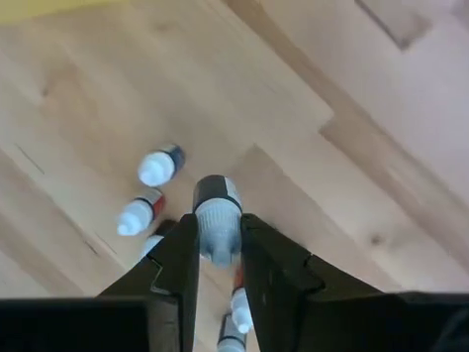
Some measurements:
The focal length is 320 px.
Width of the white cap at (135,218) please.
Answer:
That'd be about 1.6cm.
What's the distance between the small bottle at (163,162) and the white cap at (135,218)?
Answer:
Close to 3.6cm.
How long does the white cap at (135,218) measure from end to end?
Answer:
I'd guess 2.4cm.
